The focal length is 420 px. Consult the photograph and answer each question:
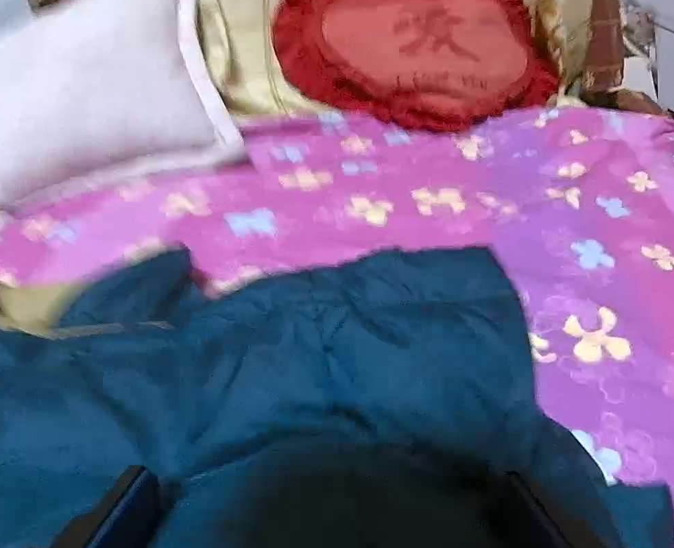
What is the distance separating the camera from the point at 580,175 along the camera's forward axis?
15.44 inches

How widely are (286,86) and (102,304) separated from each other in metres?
0.538

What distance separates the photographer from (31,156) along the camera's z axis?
39.2 centimetres

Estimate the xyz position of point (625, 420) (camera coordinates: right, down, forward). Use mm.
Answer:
(149, 67, 169)

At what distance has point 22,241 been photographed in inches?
13.44

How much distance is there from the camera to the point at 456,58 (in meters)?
0.548

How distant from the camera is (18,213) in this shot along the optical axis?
393 mm

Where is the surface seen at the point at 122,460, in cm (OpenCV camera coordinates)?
(-6.8, 5.6, 10.9)

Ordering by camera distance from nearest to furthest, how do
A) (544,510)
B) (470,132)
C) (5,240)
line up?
(544,510) < (5,240) < (470,132)

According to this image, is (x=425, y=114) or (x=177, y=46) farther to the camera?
(x=425, y=114)

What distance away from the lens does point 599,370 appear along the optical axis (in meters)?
0.194

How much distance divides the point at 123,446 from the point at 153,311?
8.9 centimetres

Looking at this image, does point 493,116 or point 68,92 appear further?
point 493,116

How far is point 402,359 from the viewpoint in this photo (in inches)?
5.29

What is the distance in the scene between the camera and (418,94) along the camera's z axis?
1.832ft

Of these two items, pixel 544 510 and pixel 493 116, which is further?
pixel 493 116

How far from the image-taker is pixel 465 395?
12.8cm

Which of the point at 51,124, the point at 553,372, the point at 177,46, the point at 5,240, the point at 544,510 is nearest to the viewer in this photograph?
the point at 544,510

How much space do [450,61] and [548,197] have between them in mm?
318

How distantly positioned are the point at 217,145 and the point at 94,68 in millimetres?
200

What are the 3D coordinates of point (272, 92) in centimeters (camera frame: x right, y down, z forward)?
(-9.7, -29.0, 61.5)

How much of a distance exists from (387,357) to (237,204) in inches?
9.62

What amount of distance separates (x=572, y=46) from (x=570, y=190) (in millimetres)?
373
